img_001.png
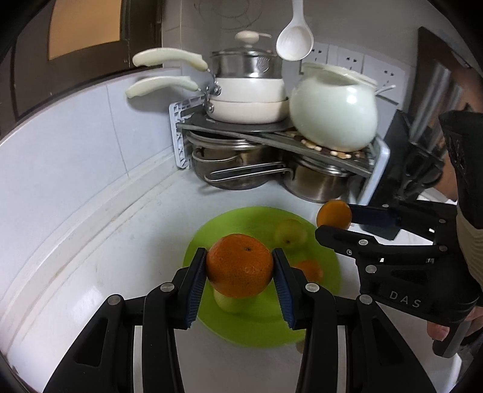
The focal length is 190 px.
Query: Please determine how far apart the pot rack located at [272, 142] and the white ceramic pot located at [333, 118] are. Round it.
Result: It comes to 0.11m.
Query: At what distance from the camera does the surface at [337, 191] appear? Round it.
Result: The surface at [337, 191] sits about 0.35m away.
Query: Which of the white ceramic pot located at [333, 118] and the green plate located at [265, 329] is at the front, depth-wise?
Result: The nearer one is the green plate.
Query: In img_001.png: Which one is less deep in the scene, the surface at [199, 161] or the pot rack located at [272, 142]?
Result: the pot rack located at [272, 142]
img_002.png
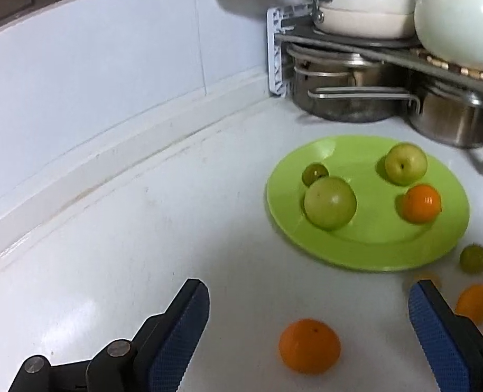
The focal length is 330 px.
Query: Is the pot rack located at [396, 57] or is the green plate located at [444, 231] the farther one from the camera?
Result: Farther: the pot rack
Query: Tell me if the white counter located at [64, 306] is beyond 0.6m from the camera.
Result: No
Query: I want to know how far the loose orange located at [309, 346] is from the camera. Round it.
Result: Depth: 0.19m.
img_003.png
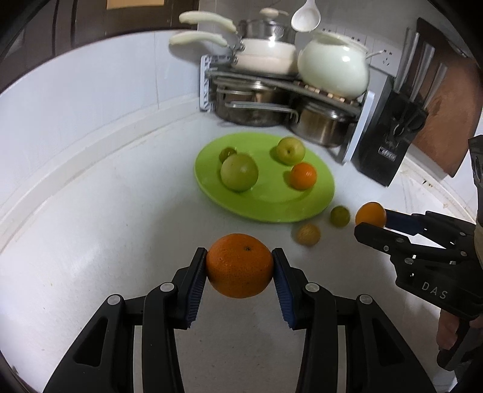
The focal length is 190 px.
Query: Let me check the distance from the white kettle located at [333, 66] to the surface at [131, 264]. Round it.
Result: My estimate is 0.43m.
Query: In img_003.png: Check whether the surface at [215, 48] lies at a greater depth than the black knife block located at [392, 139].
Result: Yes
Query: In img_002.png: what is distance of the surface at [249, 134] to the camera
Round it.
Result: It's about 0.49m away.
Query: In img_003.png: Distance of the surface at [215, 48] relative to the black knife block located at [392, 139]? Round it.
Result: roughly 0.50m
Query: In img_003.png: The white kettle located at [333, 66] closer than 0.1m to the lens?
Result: No
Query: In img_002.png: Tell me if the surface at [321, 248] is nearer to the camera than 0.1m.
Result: No
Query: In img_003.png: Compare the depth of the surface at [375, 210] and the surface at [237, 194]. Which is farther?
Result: the surface at [237, 194]
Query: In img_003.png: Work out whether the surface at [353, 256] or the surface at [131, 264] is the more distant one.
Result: The surface at [353, 256].
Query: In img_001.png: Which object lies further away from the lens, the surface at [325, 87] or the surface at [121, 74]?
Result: I think the surface at [121, 74].
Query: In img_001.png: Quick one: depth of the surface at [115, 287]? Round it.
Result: Close to 0.21m.
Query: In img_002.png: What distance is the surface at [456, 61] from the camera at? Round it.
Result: Approximately 0.31m.
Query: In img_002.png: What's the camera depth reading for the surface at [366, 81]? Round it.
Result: Roughly 0.43m.
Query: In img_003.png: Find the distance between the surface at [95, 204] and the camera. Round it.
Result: Close to 0.22m.
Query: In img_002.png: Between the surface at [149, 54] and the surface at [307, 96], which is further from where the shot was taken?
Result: Probably the surface at [307, 96].
